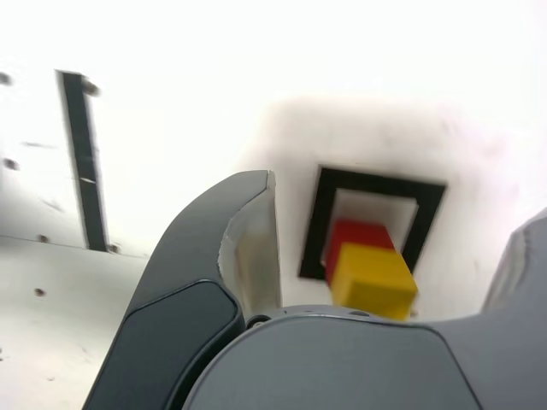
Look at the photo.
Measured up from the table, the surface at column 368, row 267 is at 62 mm.
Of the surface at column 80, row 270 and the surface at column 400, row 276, the surface at column 80, row 270 is lower.
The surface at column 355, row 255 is 50 mm above the table.
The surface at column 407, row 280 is 71 mm above the table.
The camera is 236 mm above the table.
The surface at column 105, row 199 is 0 mm above the table.
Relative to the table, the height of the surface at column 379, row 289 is 78 mm.
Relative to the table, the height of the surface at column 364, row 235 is 24 mm.
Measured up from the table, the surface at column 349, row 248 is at 44 mm.
